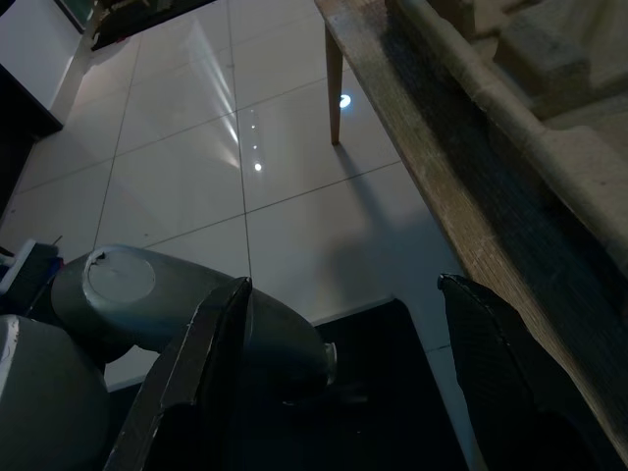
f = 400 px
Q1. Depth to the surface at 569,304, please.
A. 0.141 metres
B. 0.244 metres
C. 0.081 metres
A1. A

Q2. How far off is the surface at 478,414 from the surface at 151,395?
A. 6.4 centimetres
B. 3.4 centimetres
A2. A

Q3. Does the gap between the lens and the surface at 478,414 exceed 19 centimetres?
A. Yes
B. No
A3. B

